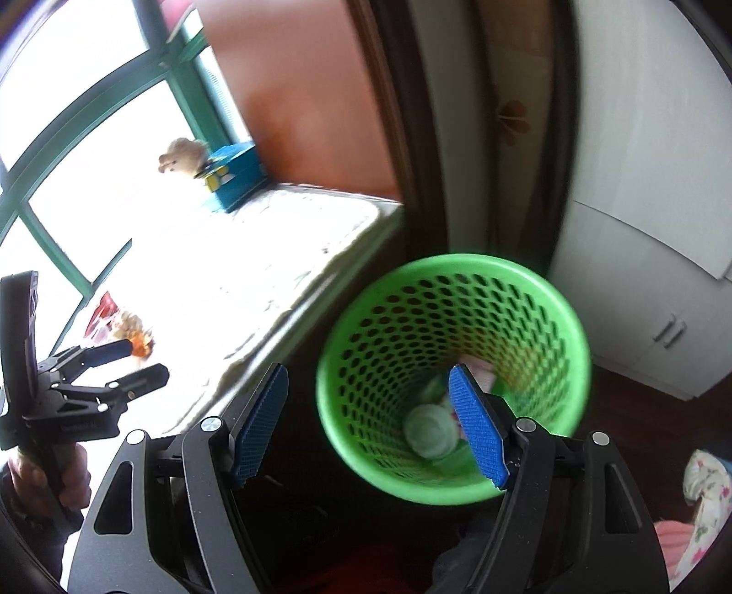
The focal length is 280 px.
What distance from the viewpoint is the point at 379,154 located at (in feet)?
0.981

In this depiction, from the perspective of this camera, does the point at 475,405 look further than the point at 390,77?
No

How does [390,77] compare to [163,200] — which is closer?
[390,77]

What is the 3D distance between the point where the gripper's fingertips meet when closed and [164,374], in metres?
0.156

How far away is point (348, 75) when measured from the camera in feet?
0.750

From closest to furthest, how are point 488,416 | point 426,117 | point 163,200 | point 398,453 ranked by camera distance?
point 488,416
point 426,117
point 398,453
point 163,200

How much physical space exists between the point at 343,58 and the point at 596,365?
91.9 centimetres

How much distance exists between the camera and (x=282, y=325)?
27.2 cm

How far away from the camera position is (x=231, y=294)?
1.039 ft

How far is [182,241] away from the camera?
0.477 metres

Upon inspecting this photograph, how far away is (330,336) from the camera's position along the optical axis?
307 millimetres

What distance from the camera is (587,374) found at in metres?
0.184

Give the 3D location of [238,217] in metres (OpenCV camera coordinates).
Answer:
(-0.230, -0.136, 0.448)

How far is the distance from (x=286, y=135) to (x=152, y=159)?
0.625 meters

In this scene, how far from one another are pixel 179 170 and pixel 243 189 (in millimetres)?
140

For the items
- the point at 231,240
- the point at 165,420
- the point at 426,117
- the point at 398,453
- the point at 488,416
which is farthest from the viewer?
the point at 231,240

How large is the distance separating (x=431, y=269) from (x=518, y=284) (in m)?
0.107

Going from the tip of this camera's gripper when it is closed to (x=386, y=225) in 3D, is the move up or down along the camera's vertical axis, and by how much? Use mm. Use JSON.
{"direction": "up", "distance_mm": 120}

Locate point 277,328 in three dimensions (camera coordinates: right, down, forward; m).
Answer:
(-0.090, 0.033, 0.271)

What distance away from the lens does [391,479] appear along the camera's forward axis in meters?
0.190

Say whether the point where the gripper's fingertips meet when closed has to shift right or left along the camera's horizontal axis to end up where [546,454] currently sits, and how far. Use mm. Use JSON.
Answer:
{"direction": "right", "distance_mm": 48}

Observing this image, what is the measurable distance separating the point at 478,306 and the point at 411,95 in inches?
10.89

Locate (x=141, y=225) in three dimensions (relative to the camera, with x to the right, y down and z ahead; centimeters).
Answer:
(-67.1, -20.4, 61.6)

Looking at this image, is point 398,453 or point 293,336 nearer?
point 293,336

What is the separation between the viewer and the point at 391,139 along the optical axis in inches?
10.94

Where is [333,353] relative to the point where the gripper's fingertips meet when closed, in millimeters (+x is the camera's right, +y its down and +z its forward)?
(-39, 27, 169)

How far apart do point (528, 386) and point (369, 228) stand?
0.966 feet
